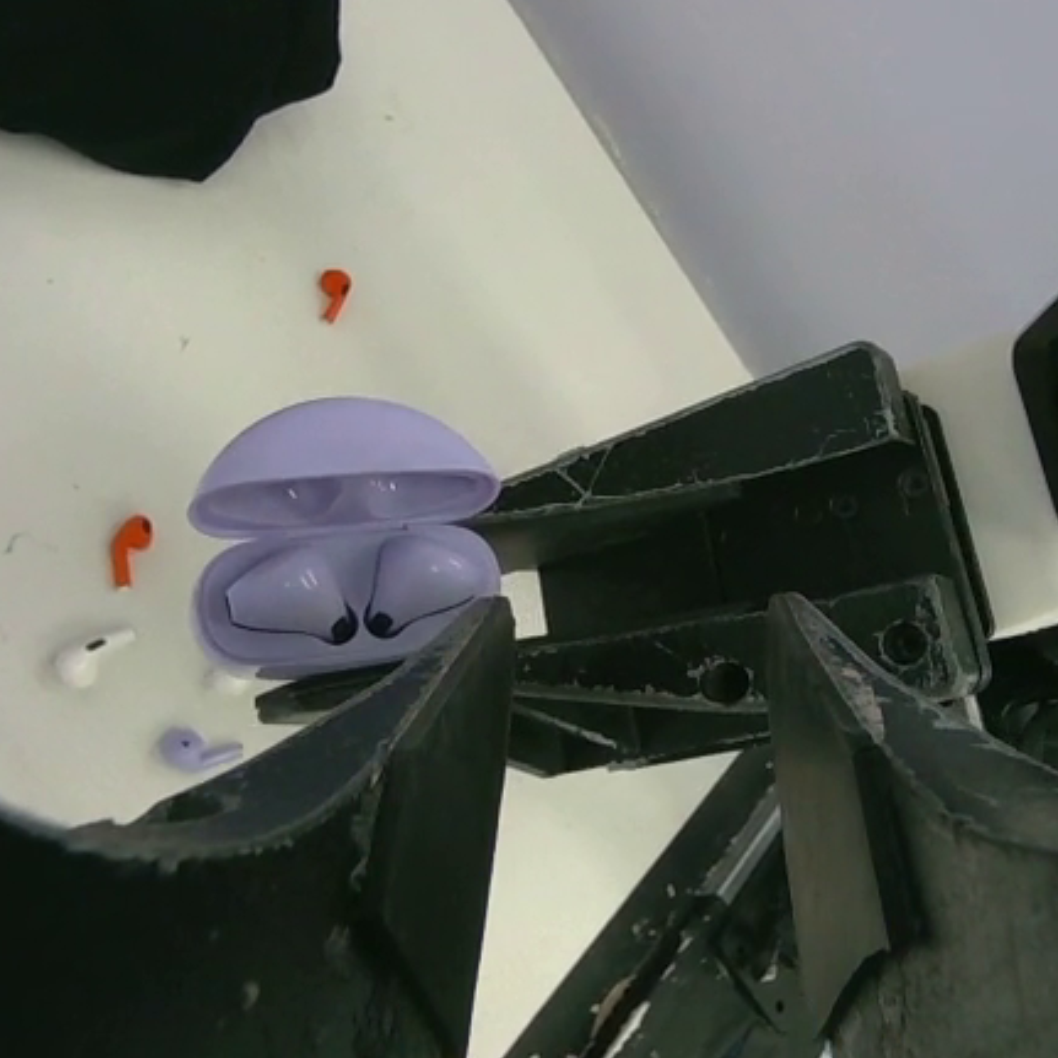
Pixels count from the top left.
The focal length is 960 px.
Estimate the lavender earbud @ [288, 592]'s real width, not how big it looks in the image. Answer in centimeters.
1.7 centimeters
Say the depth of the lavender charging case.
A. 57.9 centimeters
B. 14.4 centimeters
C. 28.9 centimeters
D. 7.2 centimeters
B
